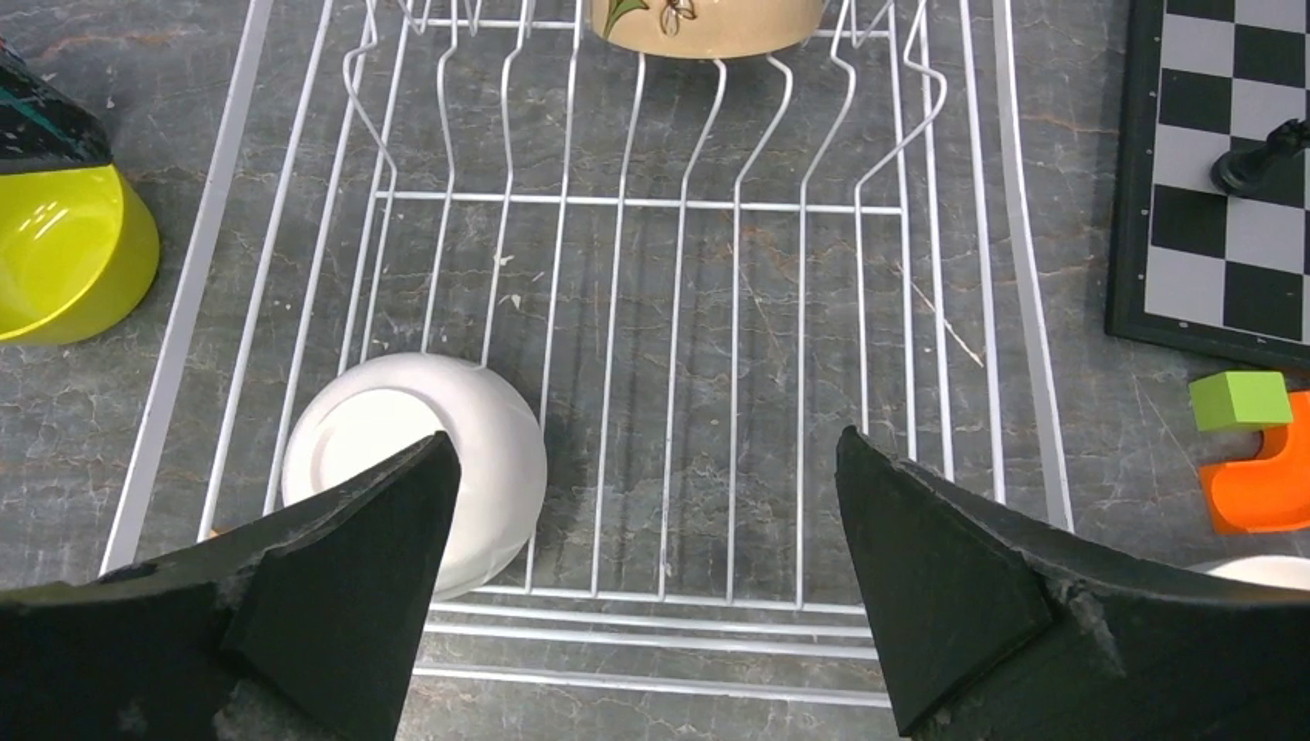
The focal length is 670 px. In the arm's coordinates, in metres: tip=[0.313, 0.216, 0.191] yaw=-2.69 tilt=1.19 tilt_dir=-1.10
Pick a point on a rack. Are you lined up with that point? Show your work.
Rack: pixel (694, 562)
Spot straight below the gripper: (664, 518)
Offset right in the image ≈ 0.014 m
Offset up in the image ≈ -0.021 m
Image right, in the arm's axes = (cos(yaw), sin(yaw)) = (cos(-2.69), sin(-2.69)) = (-0.900, -0.436)
Image up, in the arm's axes = (-sin(yaw), cos(yaw)) = (0.436, -0.900)
Move = offset right × image right + offset up × image up = 0.014 × (-0.900, -0.436) + (-0.021) × (0.436, -0.900) = (-0.022, 0.013) m
Target = tip + move = (0.313, 0.216) + (-0.022, 0.013) = (0.291, 0.229) m
Distance to move = √((-0.022)² + 0.013²) = 0.026 m
Lined up (within 0.02 m)? 0.026 ≥ 0.02, so no
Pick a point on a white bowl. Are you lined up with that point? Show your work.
White bowl: pixel (407, 394)
Spot straight below the gripper: (664, 518)
Offset right in the image ≈ -0.098 m
Offset up in the image ≈ 0.040 m
Image right, in the arm's axes = (cos(yaw), sin(yaw)) = (cos(-2.69), sin(-2.69)) = (-0.900, -0.436)
Image up, in the arm's axes = (-sin(yaw), cos(yaw)) = (0.436, -0.900)
Move = offset right × image right + offset up × image up = -0.098 × (-0.900, -0.436) + 0.040 × (0.436, -0.900) = (0.106, 0.007) m
Target = tip + move = (0.313, 0.216) + (0.106, 0.007) = (0.419, 0.223) m
Distance to move = √(0.106² + 0.007²) = 0.106 m
Lined up (within 0.02 m)? 0.106 ≥ 0.02, so no
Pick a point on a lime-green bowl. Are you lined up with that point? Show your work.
Lime-green bowl: pixel (79, 238)
Spot straight below the gripper: (664, 518)
Offset right in the image ≈ -0.320 m
Offset up in the image ≈ 0.147 m
Image right, in the arm's axes = (cos(yaw), sin(yaw)) = (cos(-2.69), sin(-2.69)) = (-0.900, -0.436)
Image up, in the arm's axes = (-sin(yaw), cos(yaw)) = (0.436, -0.900)
Move = offset right × image right + offset up × image up = -0.320 × (-0.900, -0.436) + 0.147 × (0.436, -0.900) = (0.352, 0.007) m
Target = tip + move = (0.313, 0.216) + (0.352, 0.007) = (0.665, 0.223) m
Distance to move = √(0.352² + 0.007²) = 0.352 m
Lined up (within 0.02 m)? 0.352 ≥ 0.02, so no
